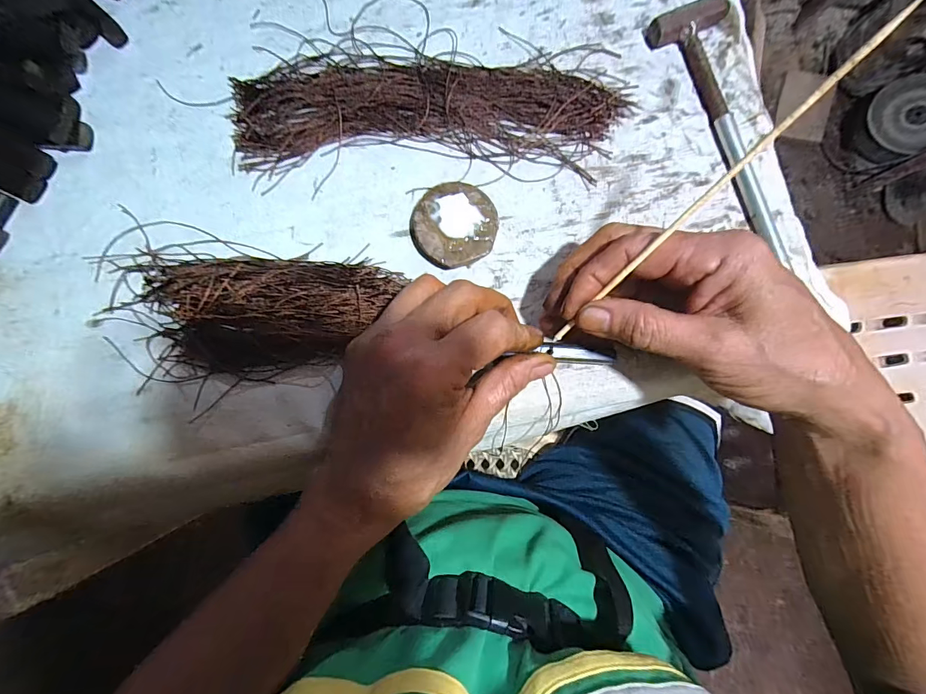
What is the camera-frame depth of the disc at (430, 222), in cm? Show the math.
Edges: (408, 226), (498, 226)
Physical size across the view ≈ 5.2 cm
Size in pixels = 498 - 408 = 90 px
Focal length ≈ 410 px
Depth = focal length * physical size / size in pixels = 410 * 5.2 / 90 = 23.7 cm
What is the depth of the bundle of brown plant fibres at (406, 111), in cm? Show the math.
Edges: (233, 96), (630, 109)
Physical size across the view ≈ 23.7 cm
Size in pixels = sqrt((630 - 233)^2 + (109 - 96)^2) = 397 px
Depth = focal length * physical size / size in pixels = 410 * 23.7 / 397 = 24.5 cm
